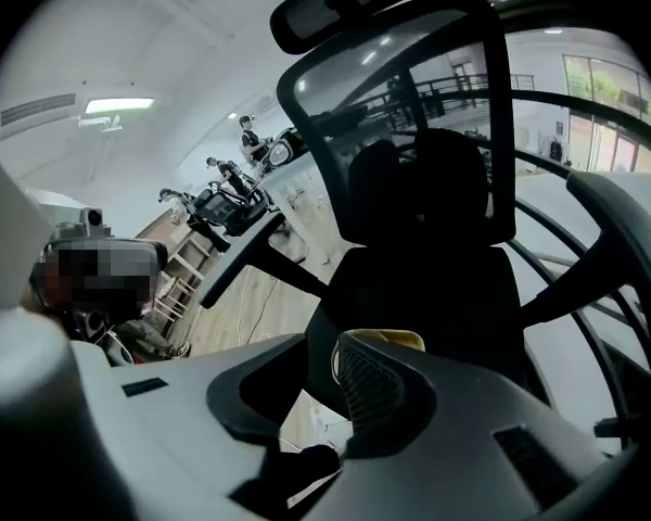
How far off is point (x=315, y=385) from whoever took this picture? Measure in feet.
approximately 1.1 feet

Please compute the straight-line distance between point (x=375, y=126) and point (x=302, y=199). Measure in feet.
approximately 8.2 feet

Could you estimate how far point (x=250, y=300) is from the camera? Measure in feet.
approximately 5.0 feet

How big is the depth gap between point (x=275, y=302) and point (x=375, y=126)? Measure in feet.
approximately 3.5 feet

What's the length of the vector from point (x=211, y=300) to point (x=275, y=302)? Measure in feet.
approximately 3.8 feet

